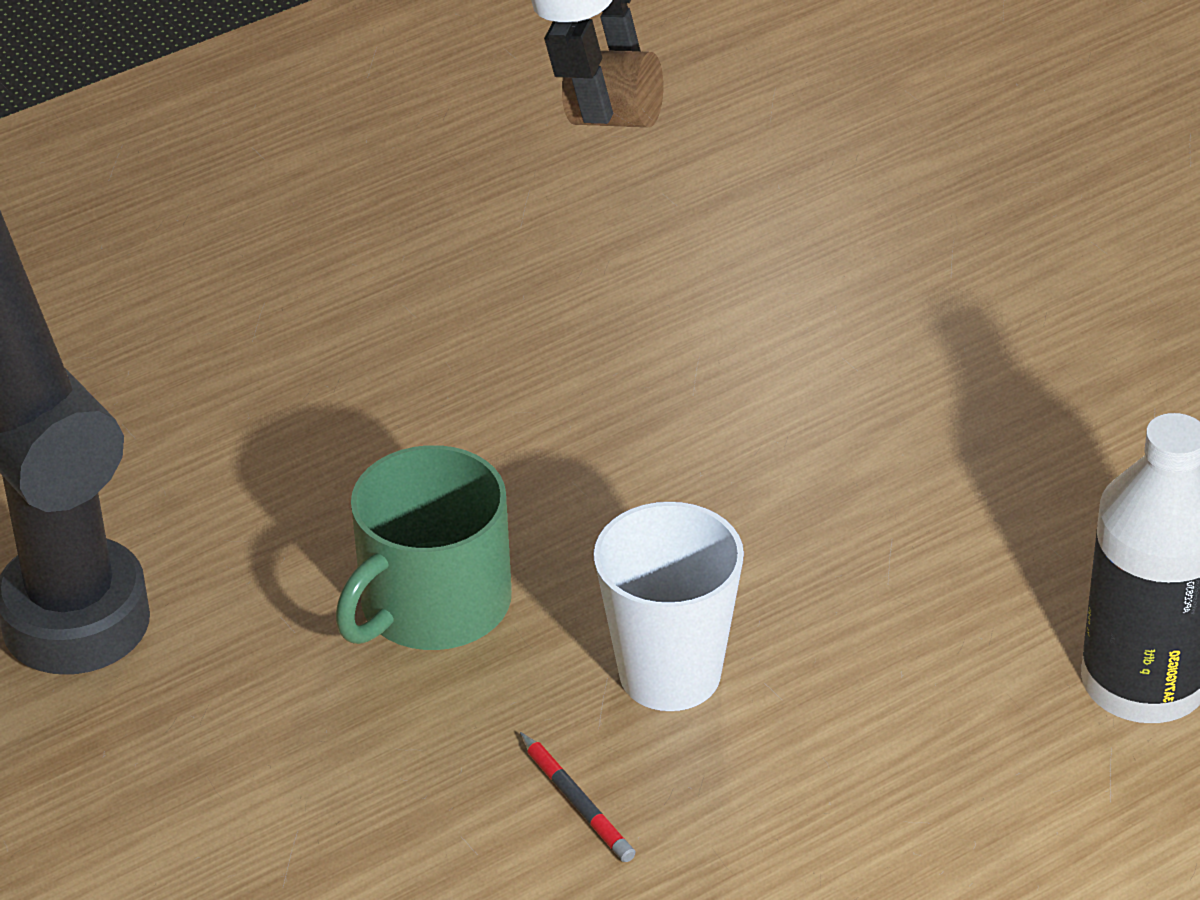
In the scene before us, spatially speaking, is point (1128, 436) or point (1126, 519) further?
point (1128, 436)

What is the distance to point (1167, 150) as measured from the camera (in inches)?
82.70

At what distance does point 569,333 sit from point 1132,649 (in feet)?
1.45

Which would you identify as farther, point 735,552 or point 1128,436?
point 1128,436

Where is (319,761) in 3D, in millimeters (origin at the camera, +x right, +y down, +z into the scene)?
(-148, 165, 1731)

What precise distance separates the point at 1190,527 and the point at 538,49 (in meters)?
0.71

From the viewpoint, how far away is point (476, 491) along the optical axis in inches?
71.19

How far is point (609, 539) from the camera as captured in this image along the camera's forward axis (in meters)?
1.73

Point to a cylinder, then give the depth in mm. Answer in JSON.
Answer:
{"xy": [624, 89], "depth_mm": 1816}

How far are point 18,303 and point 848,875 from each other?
0.51 m

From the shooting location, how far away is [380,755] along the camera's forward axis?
5.687 feet

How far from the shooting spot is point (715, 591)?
66.50 inches

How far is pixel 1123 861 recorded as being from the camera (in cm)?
166.9

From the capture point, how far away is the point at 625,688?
176.0 centimetres

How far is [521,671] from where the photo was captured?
177.6 centimetres

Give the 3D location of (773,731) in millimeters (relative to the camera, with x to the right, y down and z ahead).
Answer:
(92, 150, 1740)

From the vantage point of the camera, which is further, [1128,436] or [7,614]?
[1128,436]

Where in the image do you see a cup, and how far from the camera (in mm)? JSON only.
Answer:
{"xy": [669, 569], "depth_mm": 1761}

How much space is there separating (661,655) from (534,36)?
631 millimetres
